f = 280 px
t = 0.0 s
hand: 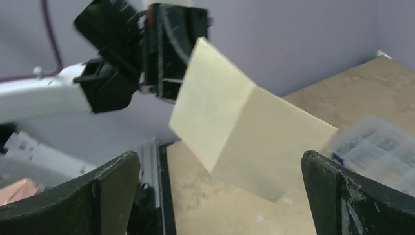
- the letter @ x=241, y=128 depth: 23.3 centimetres
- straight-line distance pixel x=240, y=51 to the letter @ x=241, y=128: 56.8 centimetres
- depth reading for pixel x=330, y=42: 79.9 centimetres
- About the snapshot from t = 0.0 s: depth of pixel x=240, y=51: 76.5 centimetres
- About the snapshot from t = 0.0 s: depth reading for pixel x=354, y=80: 76.6 centimetres
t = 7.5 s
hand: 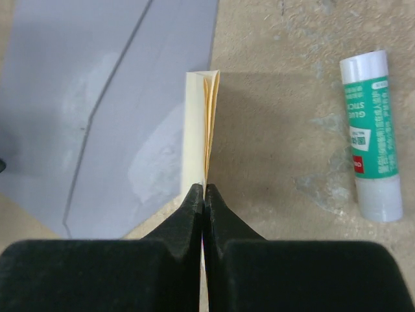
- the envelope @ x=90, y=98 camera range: 19.9 centimetres
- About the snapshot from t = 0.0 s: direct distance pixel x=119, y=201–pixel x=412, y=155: 56.8 centimetres
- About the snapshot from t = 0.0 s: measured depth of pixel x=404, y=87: 68.2 centimetres
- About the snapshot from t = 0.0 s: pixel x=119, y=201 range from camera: 11.8 centimetres
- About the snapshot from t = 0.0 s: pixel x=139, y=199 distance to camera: 64.6 centimetres
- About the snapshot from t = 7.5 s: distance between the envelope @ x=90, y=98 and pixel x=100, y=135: 2.7 centimetres
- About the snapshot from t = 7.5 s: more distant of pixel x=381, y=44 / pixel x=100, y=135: pixel x=100, y=135
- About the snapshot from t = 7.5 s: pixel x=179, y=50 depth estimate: 17.2 centimetres
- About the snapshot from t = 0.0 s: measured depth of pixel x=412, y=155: 49.8 centimetres
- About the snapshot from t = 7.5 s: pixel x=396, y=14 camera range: 13.6 centimetres
